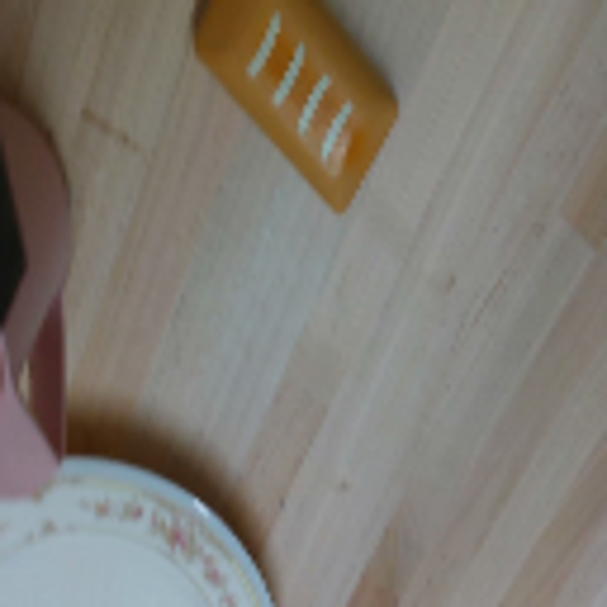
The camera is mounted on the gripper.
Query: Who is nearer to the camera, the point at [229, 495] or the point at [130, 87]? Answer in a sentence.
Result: The point at [130, 87] is the nearer one.
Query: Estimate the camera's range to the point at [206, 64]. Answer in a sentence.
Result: It's roughly 26.7 cm from the lens.
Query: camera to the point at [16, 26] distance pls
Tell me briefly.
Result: Roughly 27.1 cm.
